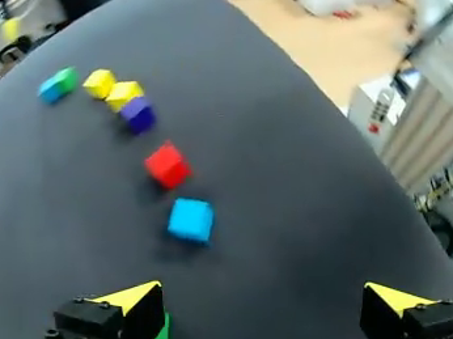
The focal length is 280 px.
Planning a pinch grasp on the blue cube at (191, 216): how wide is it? My estimate is 0.039 meters.
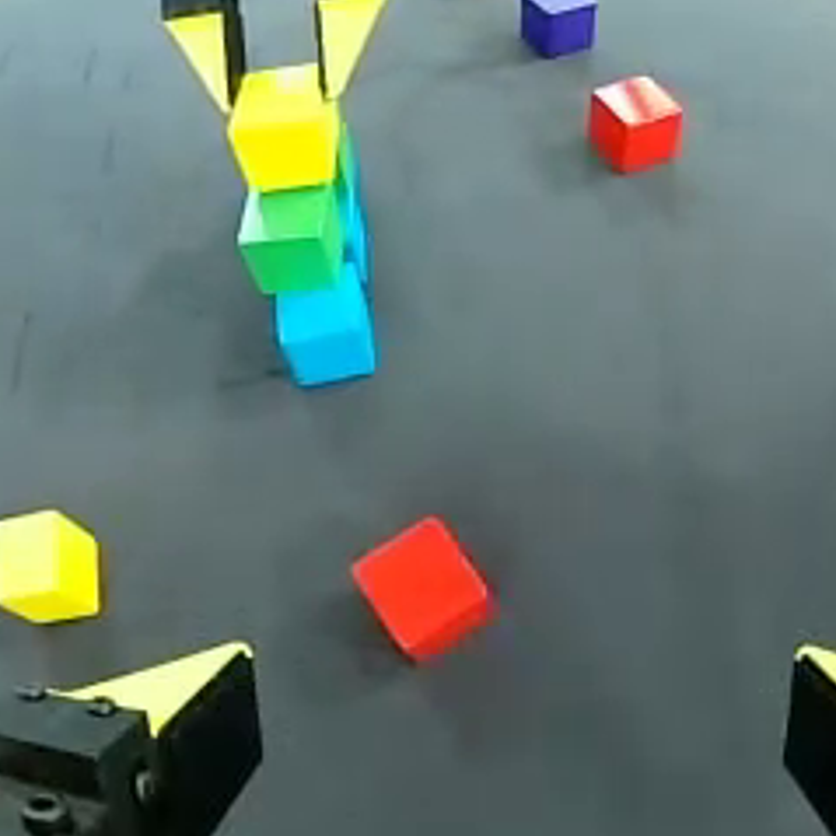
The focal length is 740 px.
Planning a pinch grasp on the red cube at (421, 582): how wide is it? My estimate is 0.029 meters.
